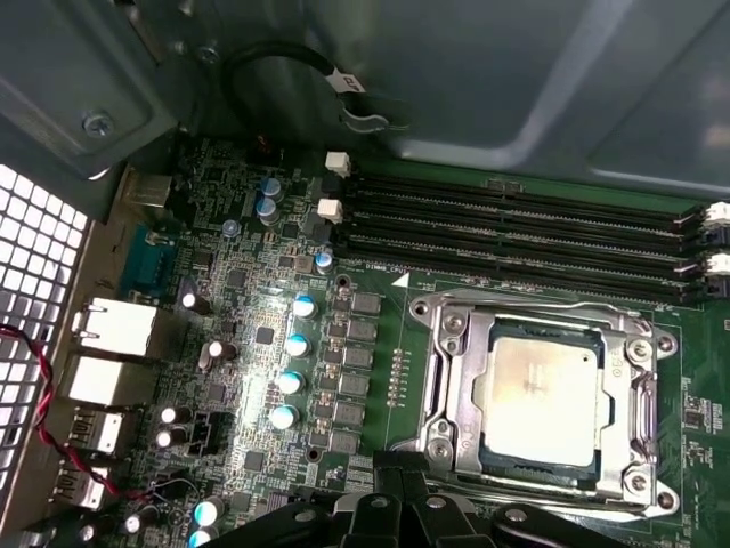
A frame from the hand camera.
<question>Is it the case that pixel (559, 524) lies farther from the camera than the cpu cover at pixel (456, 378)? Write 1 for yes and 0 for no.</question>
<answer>0</answer>
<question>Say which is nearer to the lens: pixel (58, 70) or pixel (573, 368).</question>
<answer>pixel (58, 70)</answer>
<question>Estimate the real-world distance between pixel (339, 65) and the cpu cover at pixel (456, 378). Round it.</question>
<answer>5 inches</answer>
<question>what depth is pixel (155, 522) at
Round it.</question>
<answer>6 inches</answer>
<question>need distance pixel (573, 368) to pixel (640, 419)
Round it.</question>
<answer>1 inch</answer>
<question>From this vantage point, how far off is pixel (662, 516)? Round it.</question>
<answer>6 inches</answer>
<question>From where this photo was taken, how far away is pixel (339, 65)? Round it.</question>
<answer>6 inches</answer>
